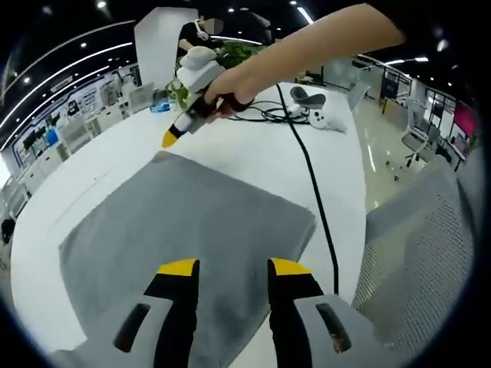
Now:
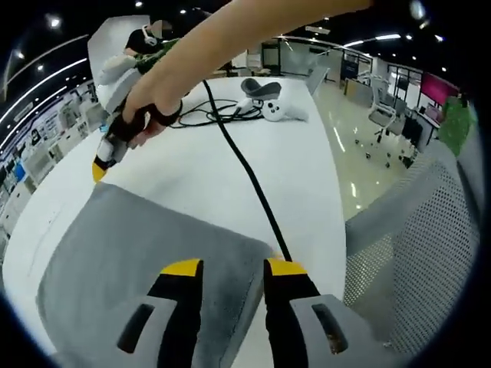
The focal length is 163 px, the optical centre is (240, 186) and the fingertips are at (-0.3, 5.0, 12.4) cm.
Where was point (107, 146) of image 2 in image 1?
[187, 119]
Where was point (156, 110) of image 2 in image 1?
[234, 98]
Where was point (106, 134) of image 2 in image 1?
[186, 110]
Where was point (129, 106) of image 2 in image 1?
[211, 91]
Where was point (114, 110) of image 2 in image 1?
[197, 91]
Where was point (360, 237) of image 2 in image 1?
[376, 227]
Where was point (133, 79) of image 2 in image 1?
[217, 70]
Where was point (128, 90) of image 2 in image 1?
[212, 79]
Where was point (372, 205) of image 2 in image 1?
[385, 203]
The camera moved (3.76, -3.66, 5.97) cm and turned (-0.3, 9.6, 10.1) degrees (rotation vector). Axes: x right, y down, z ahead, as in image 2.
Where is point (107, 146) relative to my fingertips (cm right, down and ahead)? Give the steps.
In image 1: (187, 119)
Lens distortion: too large to triangulate
Estimated depth ≈ 16.1 cm
Right of the camera ≈ -18.1 cm
Down from the camera ≈ -5.4 cm
Offset = (right, down, depth) − fingertips = (-18.1, -5.4, 16.1) − (-0.3, 5.0, 12.4) = (-17.8, -10.4, 3.7) cm
Is that point where the fingertips would close? no
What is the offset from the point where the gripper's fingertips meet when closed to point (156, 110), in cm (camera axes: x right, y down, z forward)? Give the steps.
In image 1: (234, 98)
Lens distortion: too large to triangulate
Estimated depth ≈ 16.9 cm
Right of the camera ≈ -10.5 cm
Down from the camera ≈ -9.6 cm
Offset = (right, down, depth) − fingertips = (-10.5, -9.6, 16.9) − (-0.3, 5.0, 12.4) = (-10.2, -14.6, 4.5) cm
Is that point where the fingertips would close? no
